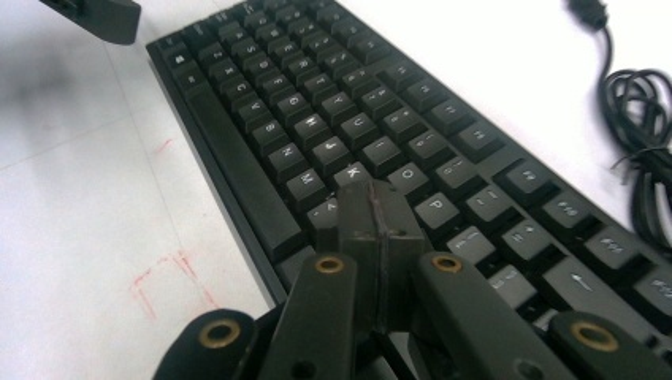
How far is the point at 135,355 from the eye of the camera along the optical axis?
5.45 inches

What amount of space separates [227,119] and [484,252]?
138mm

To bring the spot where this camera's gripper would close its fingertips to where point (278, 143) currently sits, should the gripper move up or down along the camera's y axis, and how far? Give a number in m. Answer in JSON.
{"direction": "up", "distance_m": 0.029}

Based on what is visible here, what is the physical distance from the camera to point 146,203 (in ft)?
0.587

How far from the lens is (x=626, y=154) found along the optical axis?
6.70 inches

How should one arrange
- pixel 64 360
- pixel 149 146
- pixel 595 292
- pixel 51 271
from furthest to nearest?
pixel 149 146 → pixel 51 271 → pixel 64 360 → pixel 595 292

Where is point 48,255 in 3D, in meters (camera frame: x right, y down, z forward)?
(-0.140, 0.032, 0.166)

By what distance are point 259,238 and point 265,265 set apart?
13 millimetres

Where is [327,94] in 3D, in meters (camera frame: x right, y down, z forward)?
(-0.004, -0.051, 0.183)

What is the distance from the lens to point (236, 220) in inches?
6.05

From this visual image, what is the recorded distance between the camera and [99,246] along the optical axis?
167 mm

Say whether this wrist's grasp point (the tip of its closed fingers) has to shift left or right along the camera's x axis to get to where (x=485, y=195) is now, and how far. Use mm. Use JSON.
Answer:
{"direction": "right", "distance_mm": 52}

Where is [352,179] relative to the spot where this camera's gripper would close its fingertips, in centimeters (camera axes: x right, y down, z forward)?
(-0.1, -1.1, 3.9)

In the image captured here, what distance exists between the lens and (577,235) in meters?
0.130

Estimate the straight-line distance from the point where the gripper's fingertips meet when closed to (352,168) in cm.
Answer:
4.4

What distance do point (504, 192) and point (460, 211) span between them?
2.2 cm

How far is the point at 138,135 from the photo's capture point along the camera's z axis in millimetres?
206

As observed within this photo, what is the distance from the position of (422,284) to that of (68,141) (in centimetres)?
23.1

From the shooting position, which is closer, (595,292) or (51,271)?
(595,292)

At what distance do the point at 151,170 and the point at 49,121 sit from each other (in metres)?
0.092

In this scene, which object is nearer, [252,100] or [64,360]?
[64,360]

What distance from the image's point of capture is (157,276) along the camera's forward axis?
0.514ft

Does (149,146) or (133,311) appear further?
(149,146)

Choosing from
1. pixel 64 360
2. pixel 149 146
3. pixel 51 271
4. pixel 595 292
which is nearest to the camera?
pixel 595 292

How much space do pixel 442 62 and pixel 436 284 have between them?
0.191m

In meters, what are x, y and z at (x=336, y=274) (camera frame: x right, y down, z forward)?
(0.000, 0.017, 0.068)

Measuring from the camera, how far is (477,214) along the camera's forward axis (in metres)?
0.135
